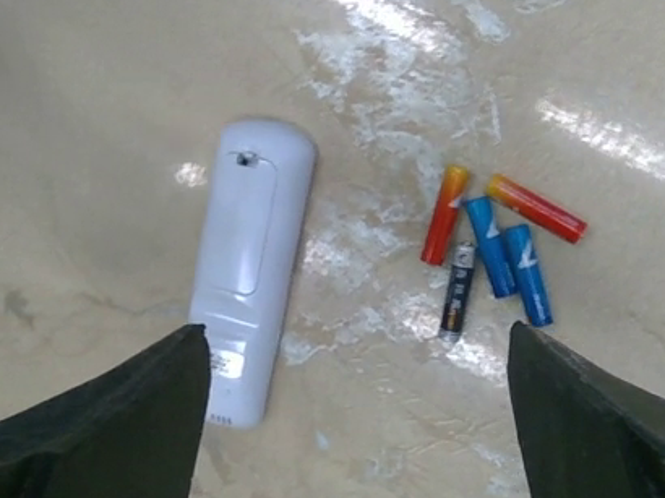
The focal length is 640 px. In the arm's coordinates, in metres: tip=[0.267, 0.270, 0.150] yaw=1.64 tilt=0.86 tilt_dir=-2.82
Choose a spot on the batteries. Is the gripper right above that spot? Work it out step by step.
Batteries: pixel (493, 252)
Where the gripper would land: (445, 287)
Gap right in the image ≈ 0.020 m
Gap up in the image ≈ 0.016 m
Image right, in the arm's axes = (cos(yaw), sin(yaw)) = (cos(1.64), sin(1.64)) = (-0.069, 0.998)
Image up, in the arm's axes = (-sin(yaw), cos(yaw)) = (-0.998, -0.069)
Move = gap right × image right + gap up × image up = 0.020 × (-0.069, 0.998) + 0.016 × (-0.998, -0.069) = (-0.017, 0.019) m
New position = tip + move = (0.267, 0.270) + (-0.017, 0.019) = (0.250, 0.289) m
Length of the move = √((-0.017)² + 0.019²) = 0.025 m
Lined up (within 0.02 m)? 0.025 ≥ 0.02, so no
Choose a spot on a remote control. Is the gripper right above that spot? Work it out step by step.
Remote control: pixel (252, 268)
Where the gripper would land: (445, 287)
Gap right in the image ≈ -0.084 m
Gap up in the image ≈ 0.008 m
Image right, in the arm's axes = (cos(yaw), sin(yaw)) = (cos(1.64), sin(1.64)) = (-0.069, 0.998)
Image up, in the arm's axes = (-sin(yaw), cos(yaw)) = (-0.998, -0.069)
Move = gap right × image right + gap up × image up = -0.084 × (-0.069, 0.998) + 0.008 × (-0.998, -0.069) = (-0.002, -0.084) m
New position = tip + move = (0.267, 0.270) + (-0.002, -0.084) = (0.265, 0.186) m
Length of the move = √((-0.002)² + (-0.084)²) = 0.084 m
Lined up (within 0.02 m)? 0.084 ≥ 0.02, so no
